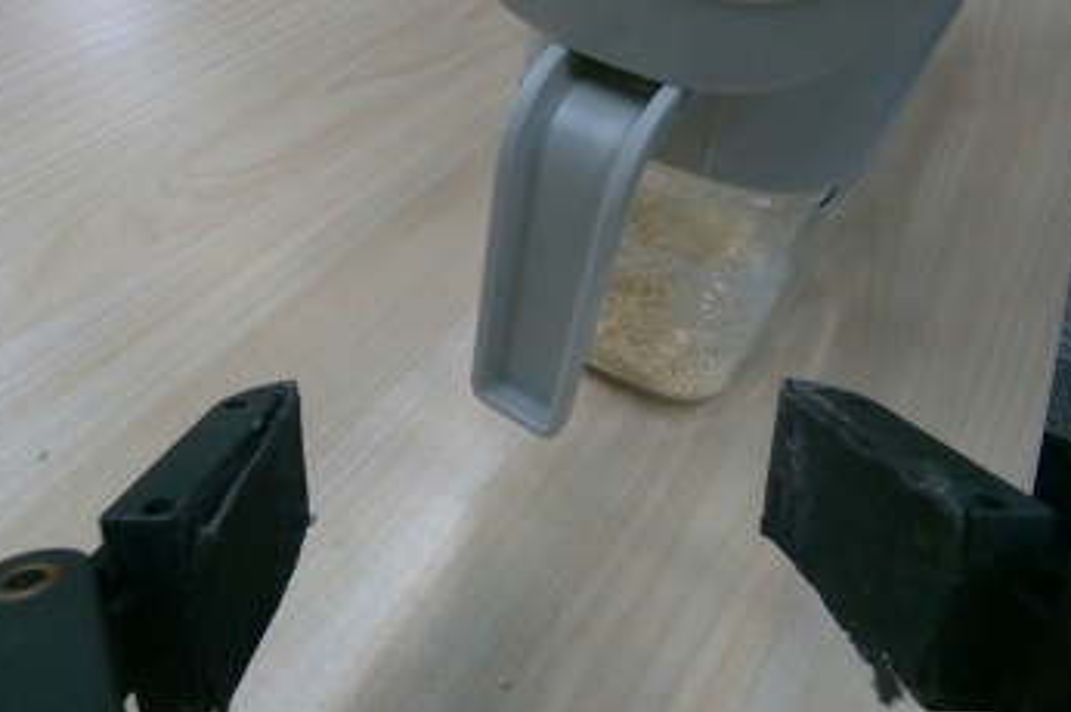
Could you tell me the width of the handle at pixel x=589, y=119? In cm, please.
2.2 cm.
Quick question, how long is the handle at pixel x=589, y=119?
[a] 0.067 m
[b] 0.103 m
a
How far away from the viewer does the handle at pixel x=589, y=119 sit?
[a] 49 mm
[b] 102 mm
b
